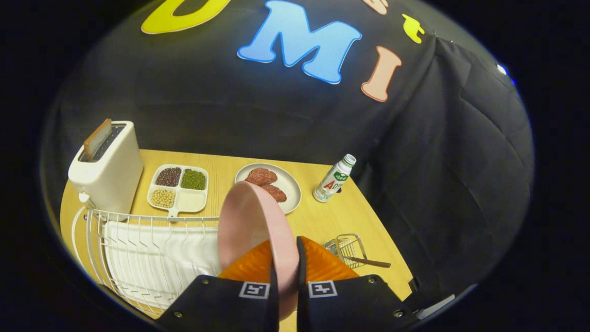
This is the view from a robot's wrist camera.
Question: I'd like the distance from the camera to the wooden table at [316, 219]. I need it in m.
Answer: Somewhere near 0.478 m.

Question: Estimate depth: the food plate at [285, 183]. I need it in m.
Answer: Around 0.552 m.

Question: What distance is there between the spot at pixel [183, 230] and the food plate at [285, 183]? I need it in m.
Answer: Roughly 0.357 m in a straight line.

Question: Hey, which is nearer the camera, the spot at pixel [430, 121] or the bottle at [334, 177]?
Answer: The bottle at [334, 177] is in front.

Question: Let me check the distance from the bottle at [334, 177] to the spot at pixel [430, 121]. I need it in m.
Answer: Best guess: 0.671 m.

Question: What's the camera's distance to the spot at pixel [297, 60]? I need it in m.
Answer: The spot at pixel [297, 60] sits about 0.420 m away.

